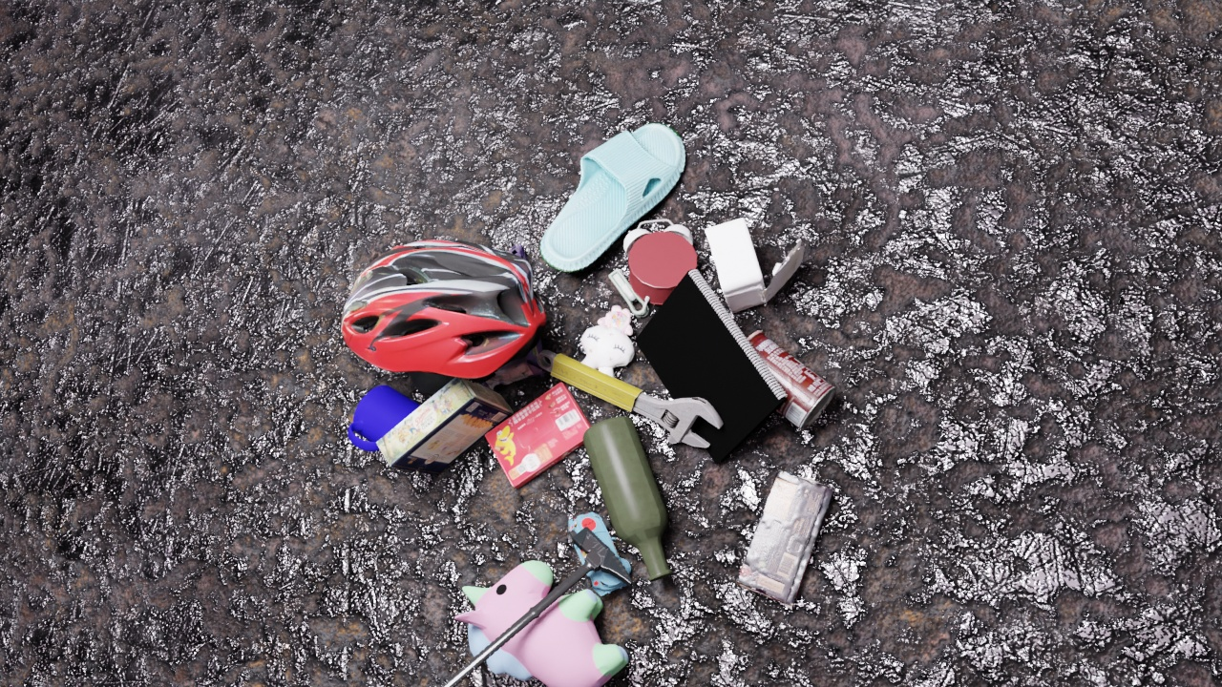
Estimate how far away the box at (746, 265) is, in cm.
113.4
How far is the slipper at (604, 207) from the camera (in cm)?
123.1
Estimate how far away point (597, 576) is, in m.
1.10
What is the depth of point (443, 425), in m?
1.16
